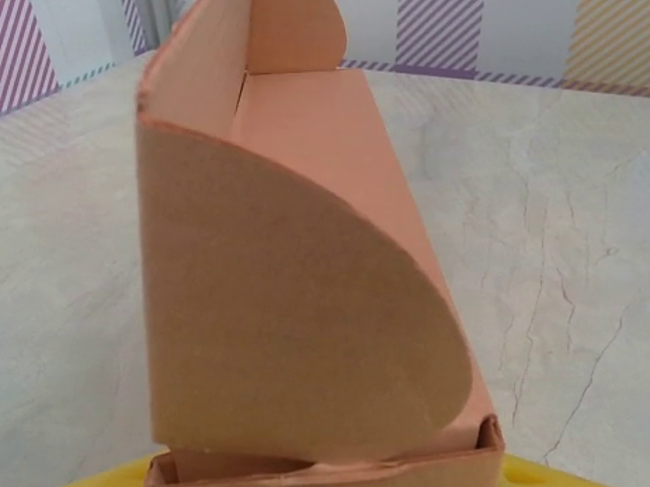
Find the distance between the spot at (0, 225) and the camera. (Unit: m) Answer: That's 0.328 m.
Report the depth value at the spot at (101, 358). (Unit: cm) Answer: Close to 23.3 cm.
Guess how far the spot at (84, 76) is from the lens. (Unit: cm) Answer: 60.0 cm, roughly.
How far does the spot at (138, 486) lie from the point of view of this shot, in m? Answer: I'd estimate 0.074 m.
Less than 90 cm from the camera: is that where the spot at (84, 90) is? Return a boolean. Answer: true
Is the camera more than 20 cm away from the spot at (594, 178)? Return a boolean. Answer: true
